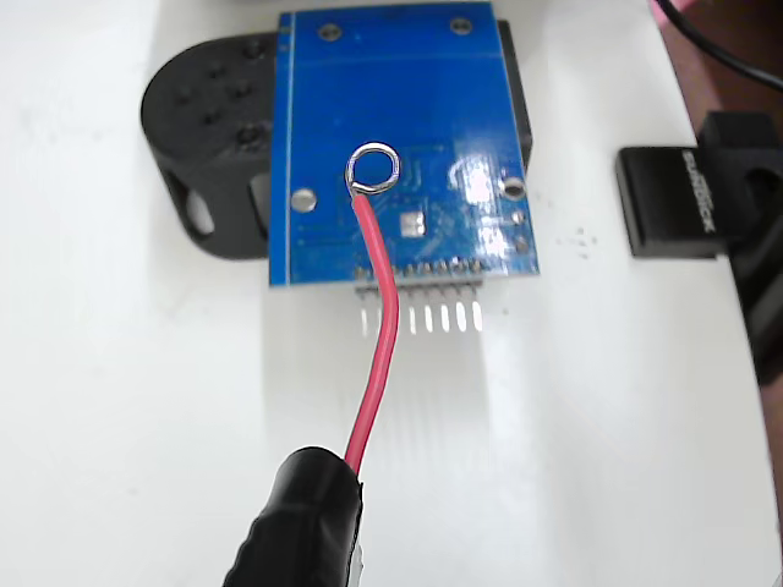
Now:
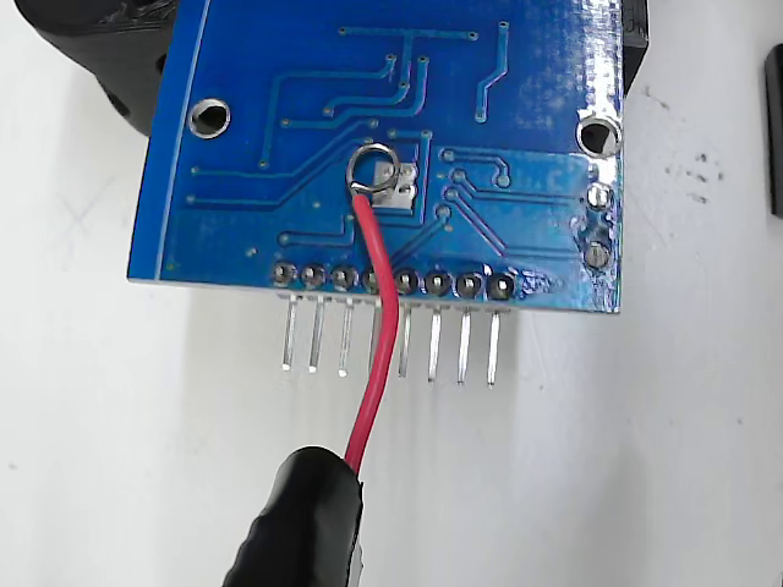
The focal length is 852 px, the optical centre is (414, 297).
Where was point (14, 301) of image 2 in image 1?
[123, 370]
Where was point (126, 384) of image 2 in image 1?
[219, 414]
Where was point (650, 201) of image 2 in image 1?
[550, 261]
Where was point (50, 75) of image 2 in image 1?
[131, 218]
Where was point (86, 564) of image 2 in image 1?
[195, 544]
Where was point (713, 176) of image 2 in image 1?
[589, 241]
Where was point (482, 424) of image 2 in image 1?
[465, 406]
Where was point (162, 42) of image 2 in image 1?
[255, 169]
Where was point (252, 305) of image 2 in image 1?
[304, 352]
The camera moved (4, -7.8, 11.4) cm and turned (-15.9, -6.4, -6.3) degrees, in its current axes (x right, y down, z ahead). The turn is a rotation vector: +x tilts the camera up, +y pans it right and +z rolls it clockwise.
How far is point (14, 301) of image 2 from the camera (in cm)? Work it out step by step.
Match in image 1: (123, 370)
Lens distortion: too large to triangulate
Estimated depth ≈ 23.2 cm
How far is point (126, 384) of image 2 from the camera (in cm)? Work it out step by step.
Match in image 1: (219, 414)
Lens distortion: too large to triangulate
Estimated depth ≈ 22.4 cm
